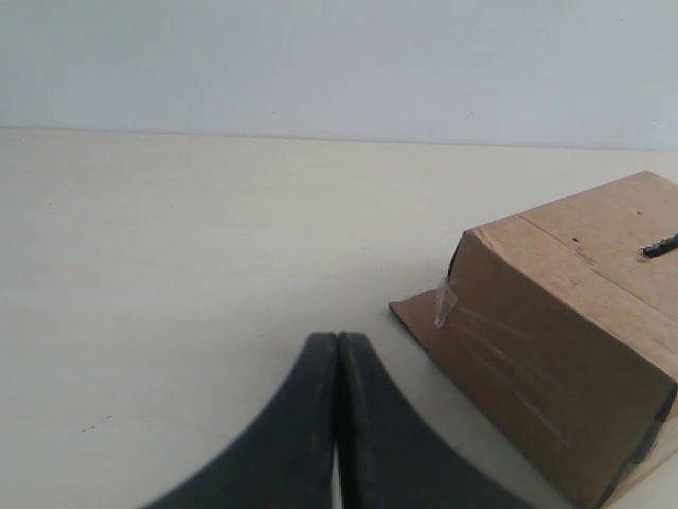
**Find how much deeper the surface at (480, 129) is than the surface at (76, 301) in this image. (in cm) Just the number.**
29.0

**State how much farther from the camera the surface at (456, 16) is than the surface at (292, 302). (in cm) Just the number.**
18.8

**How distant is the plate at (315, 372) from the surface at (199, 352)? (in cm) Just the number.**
not found

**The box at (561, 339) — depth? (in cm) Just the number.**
26.6

